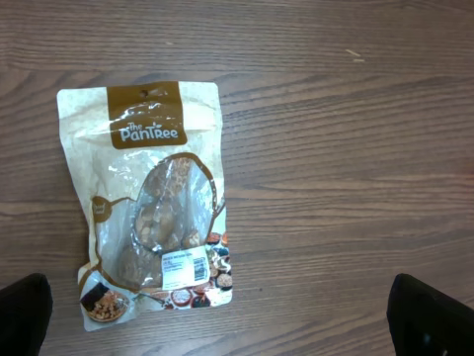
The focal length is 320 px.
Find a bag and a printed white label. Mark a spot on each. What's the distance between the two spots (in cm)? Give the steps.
Bag: pixel (141, 130), depth ≈ 29.5 cm
Printed white label: pixel (186, 263), depth ≈ 31.3 cm
Offset in the image plane ≈ 13.3 cm
Depth offset = 31.3 - 29.5 = 1.8 cm
Straight-line distance = sqrt(offset in the image plane^2 + depth offset^2) = sqrt(13.3^2 + 1.8^2) = 13.4 cm
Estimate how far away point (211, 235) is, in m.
0.325
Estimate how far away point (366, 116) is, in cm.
37.2
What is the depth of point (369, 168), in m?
0.375
